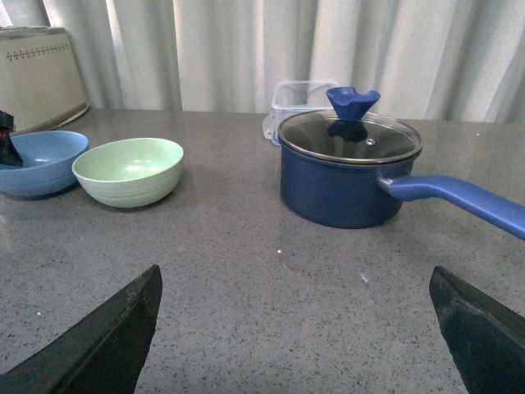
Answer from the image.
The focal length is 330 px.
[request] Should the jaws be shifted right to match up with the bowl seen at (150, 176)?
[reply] no
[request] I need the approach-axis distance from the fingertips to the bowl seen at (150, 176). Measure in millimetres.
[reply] roughly 258 millimetres
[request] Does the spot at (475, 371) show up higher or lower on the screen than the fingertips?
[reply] lower
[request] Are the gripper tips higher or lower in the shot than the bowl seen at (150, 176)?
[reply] lower
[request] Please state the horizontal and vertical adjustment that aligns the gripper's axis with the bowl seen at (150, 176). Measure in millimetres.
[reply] left 136 millimetres; down 91 millimetres
